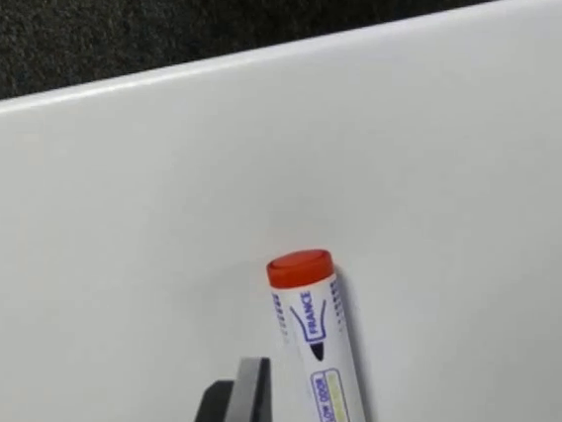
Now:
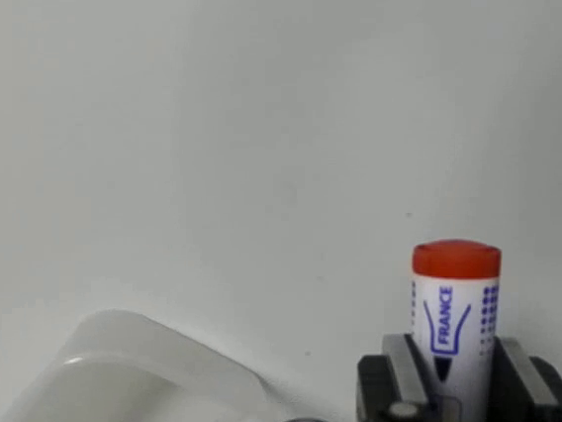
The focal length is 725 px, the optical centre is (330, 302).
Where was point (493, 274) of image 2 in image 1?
moved
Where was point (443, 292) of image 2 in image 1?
moved
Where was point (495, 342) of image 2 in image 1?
on the gripper
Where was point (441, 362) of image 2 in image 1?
on the gripper
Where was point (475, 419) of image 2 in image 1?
on the gripper
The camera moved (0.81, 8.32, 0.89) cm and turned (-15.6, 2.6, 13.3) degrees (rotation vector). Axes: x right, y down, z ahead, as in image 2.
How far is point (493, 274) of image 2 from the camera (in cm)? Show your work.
Same point in image 1: it moved, so can't triangulate
Depth ≈ 16.0 cm
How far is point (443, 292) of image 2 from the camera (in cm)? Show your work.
Same point in image 1: it moved, so can't triangulate
Depth ≈ 15.8 cm
